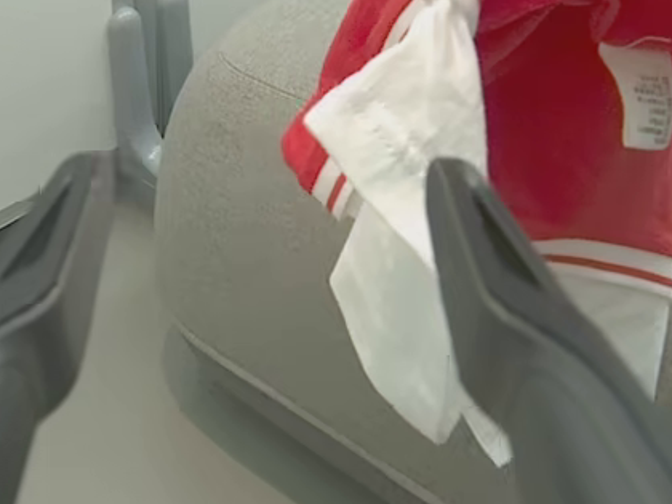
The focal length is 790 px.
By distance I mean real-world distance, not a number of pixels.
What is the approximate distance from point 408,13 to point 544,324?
0.119 meters

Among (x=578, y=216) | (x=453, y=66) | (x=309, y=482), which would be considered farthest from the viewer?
(x=309, y=482)

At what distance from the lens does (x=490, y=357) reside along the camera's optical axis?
88 mm

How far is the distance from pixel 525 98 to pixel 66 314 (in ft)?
0.612

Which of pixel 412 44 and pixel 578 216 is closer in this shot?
pixel 412 44

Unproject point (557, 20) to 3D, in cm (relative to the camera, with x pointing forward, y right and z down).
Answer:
(22.2, 6.3, -6.6)

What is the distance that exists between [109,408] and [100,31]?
0.353m

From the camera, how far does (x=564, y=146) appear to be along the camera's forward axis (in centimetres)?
24.3

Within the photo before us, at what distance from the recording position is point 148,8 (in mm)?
757

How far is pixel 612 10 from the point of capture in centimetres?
20.2

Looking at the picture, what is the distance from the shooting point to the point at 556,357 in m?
0.081

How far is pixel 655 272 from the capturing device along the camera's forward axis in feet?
0.881

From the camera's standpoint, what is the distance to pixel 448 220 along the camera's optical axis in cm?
9.8

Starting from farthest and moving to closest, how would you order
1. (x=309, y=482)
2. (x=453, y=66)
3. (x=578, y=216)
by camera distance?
(x=309, y=482) > (x=578, y=216) > (x=453, y=66)

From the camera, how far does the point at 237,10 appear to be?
34.75 inches

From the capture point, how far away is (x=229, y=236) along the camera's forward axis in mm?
496

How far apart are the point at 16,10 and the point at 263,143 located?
0.323 metres

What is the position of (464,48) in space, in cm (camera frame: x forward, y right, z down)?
(17.4, 2.9, -4.6)

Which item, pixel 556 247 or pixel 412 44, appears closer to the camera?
pixel 412 44

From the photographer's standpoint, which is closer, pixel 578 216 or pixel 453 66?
pixel 453 66

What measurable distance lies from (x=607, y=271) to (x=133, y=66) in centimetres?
60.6

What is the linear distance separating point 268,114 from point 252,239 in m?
0.079

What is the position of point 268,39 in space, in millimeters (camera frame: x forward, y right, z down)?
(489, -43, -137)
